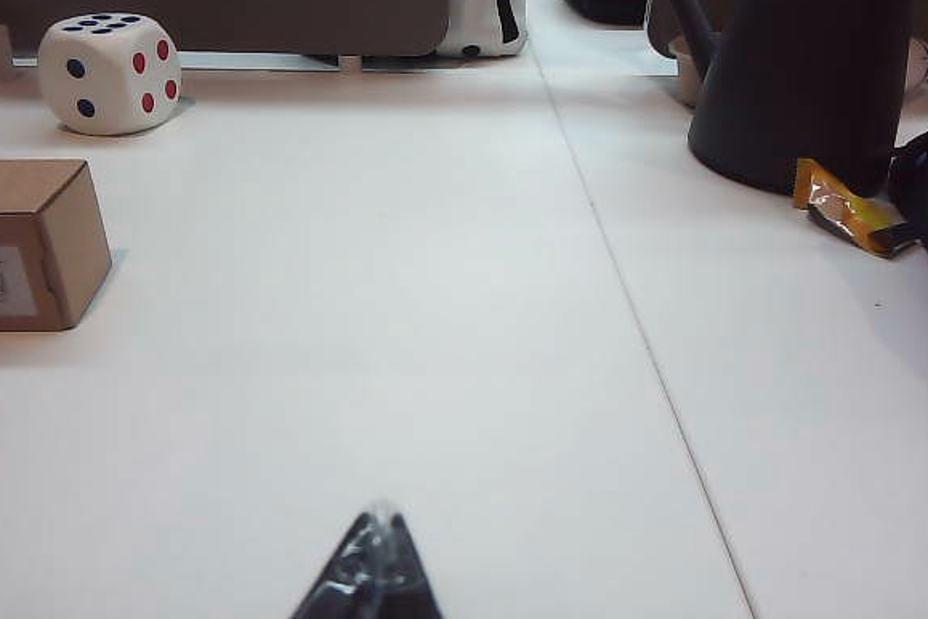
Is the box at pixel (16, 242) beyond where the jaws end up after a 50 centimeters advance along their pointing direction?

No

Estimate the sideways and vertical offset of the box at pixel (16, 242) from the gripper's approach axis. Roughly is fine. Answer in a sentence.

It's 20 centimeters to the left and 10 centimeters down.

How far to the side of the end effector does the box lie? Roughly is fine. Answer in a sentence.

That's 20 centimeters to the left.

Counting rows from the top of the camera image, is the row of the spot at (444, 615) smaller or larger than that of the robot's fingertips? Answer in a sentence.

The row number is larger for the spot at (444, 615).

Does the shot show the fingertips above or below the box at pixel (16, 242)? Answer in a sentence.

In the shot, the fingertips are below the box at pixel (16, 242).

